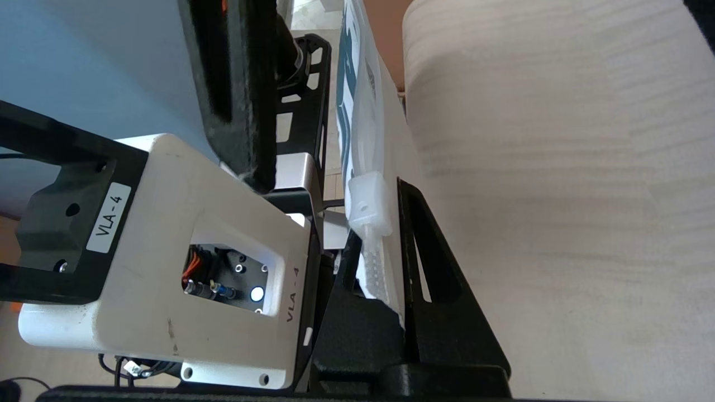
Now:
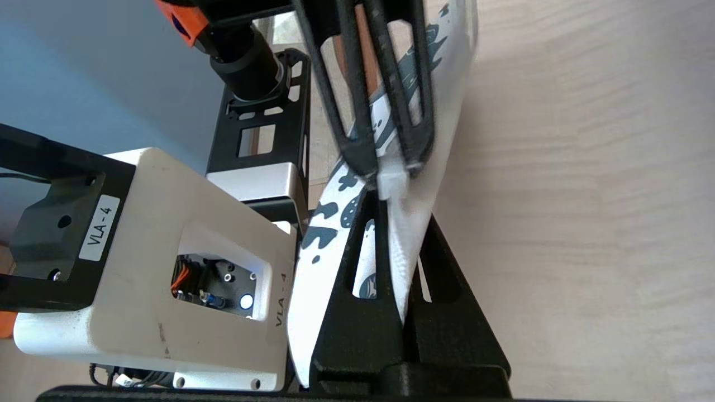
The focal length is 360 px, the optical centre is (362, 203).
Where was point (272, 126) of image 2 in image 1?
[289, 114]
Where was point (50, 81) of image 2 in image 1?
[68, 60]
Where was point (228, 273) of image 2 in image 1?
[239, 264]
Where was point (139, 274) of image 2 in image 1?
[149, 267]
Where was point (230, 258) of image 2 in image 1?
[243, 250]
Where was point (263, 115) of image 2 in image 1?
[280, 102]
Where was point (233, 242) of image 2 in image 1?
[246, 234]
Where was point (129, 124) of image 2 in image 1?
[145, 107]
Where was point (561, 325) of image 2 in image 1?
[605, 350]
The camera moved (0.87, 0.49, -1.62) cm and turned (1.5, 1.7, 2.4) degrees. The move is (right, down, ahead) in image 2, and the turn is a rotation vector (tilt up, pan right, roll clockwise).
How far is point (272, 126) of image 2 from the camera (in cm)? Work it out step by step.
Match in image 1: (289, 114)
Lens distortion: small
Without the rotation = (289, 114) rotated by (-1.5, -1.7, -2.4) degrees = (275, 127)
Parallax in x = 275 - 272 = 3 px, too small to triangulate
Depth by eye ~ 56.1 cm
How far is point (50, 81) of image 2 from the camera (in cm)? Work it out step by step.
Match in image 1: (68, 60)
Lens distortion: small
Without the rotation = (68, 60) rotated by (-1.5, -1.7, -2.4) degrees = (47, 80)
Parallax in x = 47 - 50 = -3 px, too small to triangulate
Depth by eye ~ 77.1 cm
